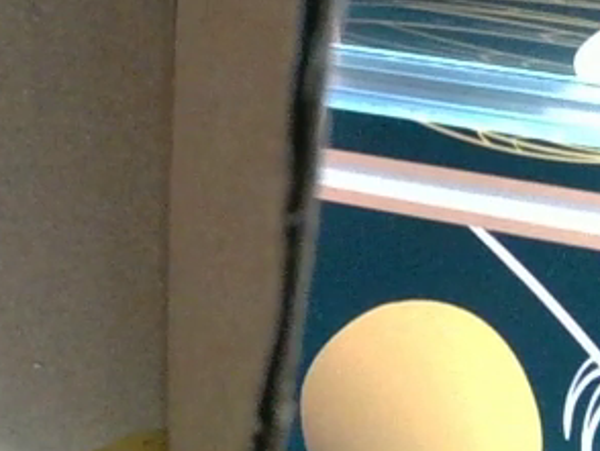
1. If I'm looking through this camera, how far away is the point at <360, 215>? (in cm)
roughly 67.2 centimetres
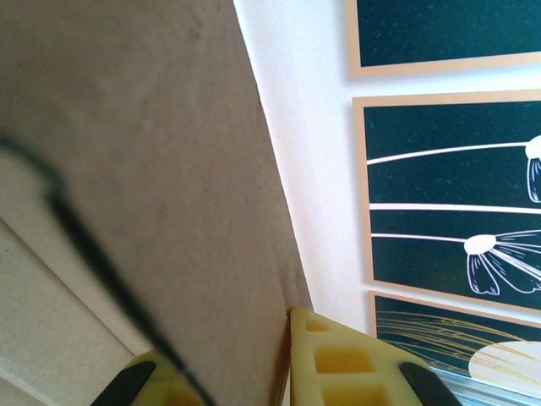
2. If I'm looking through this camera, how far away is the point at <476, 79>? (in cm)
roughly 29.9 centimetres
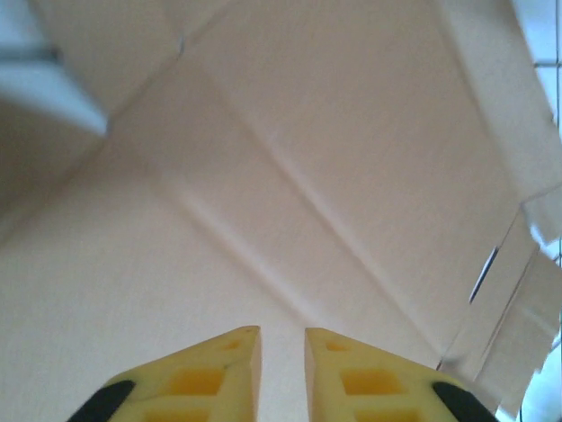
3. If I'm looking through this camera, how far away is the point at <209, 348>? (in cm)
roughly 7.7 centimetres
